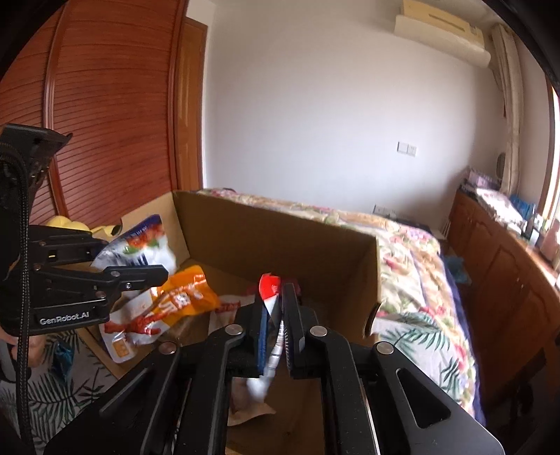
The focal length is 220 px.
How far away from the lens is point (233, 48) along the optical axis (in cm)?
145.2

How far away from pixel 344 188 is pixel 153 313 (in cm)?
182.5

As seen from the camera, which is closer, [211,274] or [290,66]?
[211,274]

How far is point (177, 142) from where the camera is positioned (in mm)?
1056

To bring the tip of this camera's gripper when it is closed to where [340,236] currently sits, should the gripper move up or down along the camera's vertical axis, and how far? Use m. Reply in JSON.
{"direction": "up", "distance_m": 0.032}

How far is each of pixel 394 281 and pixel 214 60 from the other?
2.306m

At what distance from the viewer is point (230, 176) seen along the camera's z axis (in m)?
2.132

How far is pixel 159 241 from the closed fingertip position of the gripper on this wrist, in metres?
0.097

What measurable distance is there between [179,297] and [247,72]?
201.3 centimetres

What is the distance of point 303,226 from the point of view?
25.4 centimetres

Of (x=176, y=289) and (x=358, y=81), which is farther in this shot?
(x=358, y=81)

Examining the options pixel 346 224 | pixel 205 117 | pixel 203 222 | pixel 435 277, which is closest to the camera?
pixel 203 222

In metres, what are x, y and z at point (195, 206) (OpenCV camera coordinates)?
(-0.118, -0.038, 0.306)

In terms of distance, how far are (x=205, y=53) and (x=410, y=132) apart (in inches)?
80.83

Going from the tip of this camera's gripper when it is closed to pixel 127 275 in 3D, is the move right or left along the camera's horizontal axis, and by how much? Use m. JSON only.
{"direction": "left", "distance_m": 0.103}

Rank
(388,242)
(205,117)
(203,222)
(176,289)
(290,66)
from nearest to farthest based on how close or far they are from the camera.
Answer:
(176,289)
(203,222)
(388,242)
(290,66)
(205,117)

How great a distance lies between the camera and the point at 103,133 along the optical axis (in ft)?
2.002

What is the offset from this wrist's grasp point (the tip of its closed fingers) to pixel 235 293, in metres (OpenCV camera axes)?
(-0.057, 0.053, 0.173)

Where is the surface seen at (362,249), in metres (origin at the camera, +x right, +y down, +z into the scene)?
(0.103, 0.021, 0.236)

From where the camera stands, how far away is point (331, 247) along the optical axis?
0.820 ft

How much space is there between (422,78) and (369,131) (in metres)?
0.731

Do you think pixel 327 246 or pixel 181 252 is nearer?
pixel 327 246

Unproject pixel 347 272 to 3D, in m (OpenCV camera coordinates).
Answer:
(0.091, 0.051, 0.255)

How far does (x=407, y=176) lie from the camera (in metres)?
1.541

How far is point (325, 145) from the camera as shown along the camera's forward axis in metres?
1.687

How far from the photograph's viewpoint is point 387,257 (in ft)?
2.732

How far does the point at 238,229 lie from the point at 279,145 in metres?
1.713
